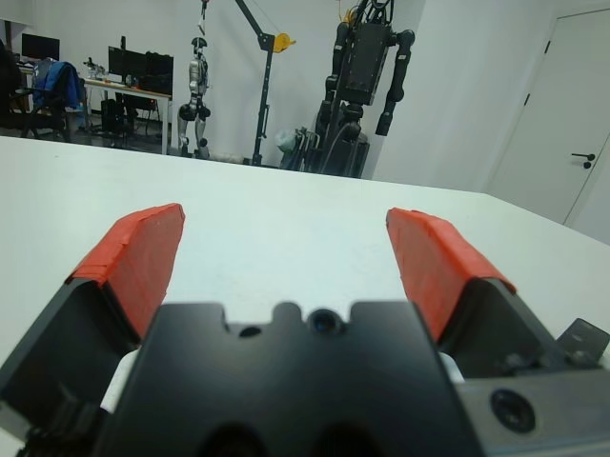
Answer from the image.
The spot at x=154, y=86 lies at roughly 2.36 m from the camera.
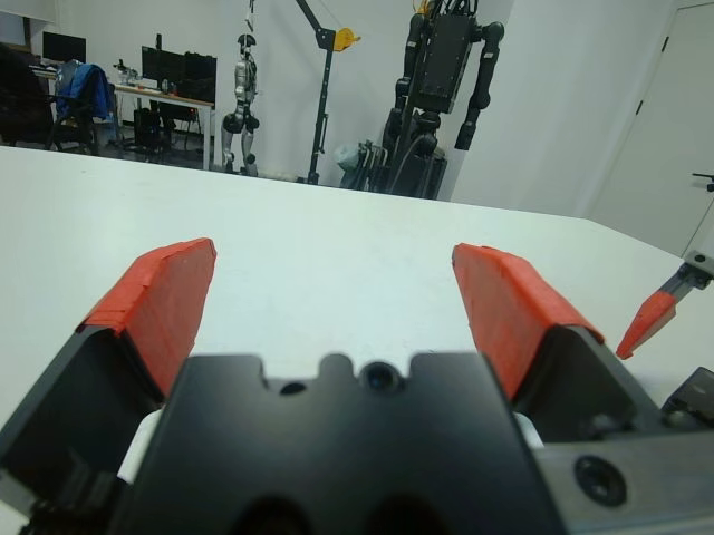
The spot at x=636, y=94 lies at roughly 1.83 m from the camera.
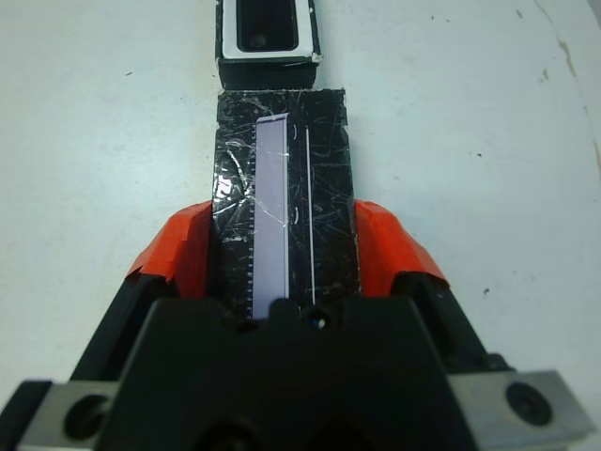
The spot at x=127, y=202 lies at roughly 0.13 m from the camera.
